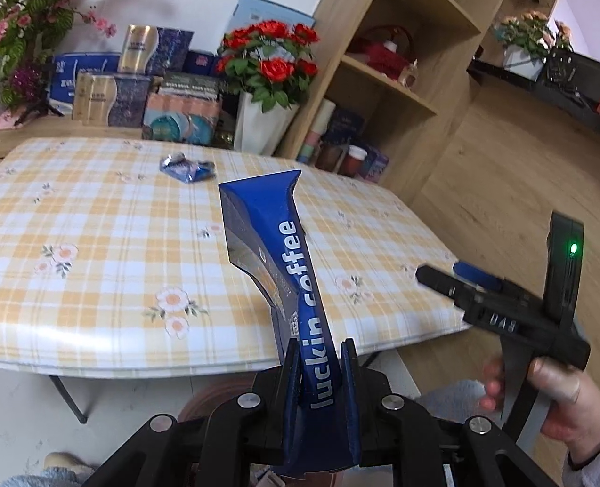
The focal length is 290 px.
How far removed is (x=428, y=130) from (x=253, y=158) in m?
0.608

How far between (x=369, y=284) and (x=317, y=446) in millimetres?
404

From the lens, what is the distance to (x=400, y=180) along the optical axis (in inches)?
39.61

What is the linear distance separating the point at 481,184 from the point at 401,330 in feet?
2.202

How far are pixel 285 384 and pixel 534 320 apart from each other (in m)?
0.177

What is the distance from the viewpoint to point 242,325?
32.1 cm

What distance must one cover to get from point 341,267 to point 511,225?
615mm

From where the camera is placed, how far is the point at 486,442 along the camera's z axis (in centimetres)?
4.9

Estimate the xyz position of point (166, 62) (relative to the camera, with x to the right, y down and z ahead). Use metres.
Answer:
(-0.409, -0.557, 0.688)

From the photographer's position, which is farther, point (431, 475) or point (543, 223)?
point (543, 223)

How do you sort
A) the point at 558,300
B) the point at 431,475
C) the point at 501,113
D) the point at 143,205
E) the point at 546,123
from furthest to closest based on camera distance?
the point at 501,113 > the point at 546,123 > the point at 143,205 > the point at 558,300 > the point at 431,475

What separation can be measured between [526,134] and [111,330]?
1.083 m

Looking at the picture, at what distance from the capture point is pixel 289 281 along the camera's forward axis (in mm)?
123

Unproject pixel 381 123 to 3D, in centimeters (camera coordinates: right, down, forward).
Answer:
(32.9, -50.5, 110.0)

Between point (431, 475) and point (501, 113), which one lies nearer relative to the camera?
point (431, 475)

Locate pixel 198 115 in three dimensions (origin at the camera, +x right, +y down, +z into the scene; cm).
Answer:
(-26.3, -33.4, 66.6)

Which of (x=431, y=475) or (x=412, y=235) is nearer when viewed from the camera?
(x=431, y=475)

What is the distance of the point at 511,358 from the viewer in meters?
0.181

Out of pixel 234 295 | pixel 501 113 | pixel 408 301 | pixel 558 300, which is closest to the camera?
pixel 558 300

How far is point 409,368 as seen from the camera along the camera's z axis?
0.985 meters

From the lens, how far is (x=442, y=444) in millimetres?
57

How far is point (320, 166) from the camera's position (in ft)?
3.163

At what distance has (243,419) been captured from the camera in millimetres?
66
